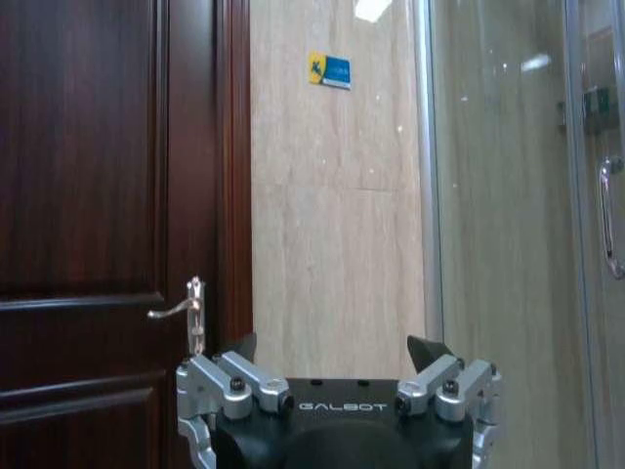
<question>Can you tell if point (x=486, y=101) is closer to the camera than point (x=412, y=233)? Reply YES or NO.</question>
<answer>YES</answer>
<question>More than 100 cm between the camera and point (x=528, y=47)? Reply YES or NO.</question>
<answer>NO</answer>
<question>If I'm looking through this camera, how far away is the dark door at (x=99, y=216) in centimeters? Tell me briefly.</question>
<answer>Looks like 73.3 cm.</answer>
<question>Judging by depth only, is point (x=275, y=352) nearer to the viewer than point (x=378, y=49)? Reply YES or NO.</question>
<answer>YES</answer>
<question>How much distance separates the camera from point (x=555, y=333) in centimeters? Tell me briefly.</question>
<answer>Estimated at 62.5 cm.</answer>
<question>Estimate depth: point (x=61, y=332). Give it in centimeters. Tell me briefly.</question>
<answer>Estimated at 69.3 cm.</answer>
<question>How far would I have to move to get from the dark door at (x=99, y=216) to point (x=61, y=332) in a straight line in centimeters? Tell me briefly.</question>
<answer>I get 20.6 cm.</answer>
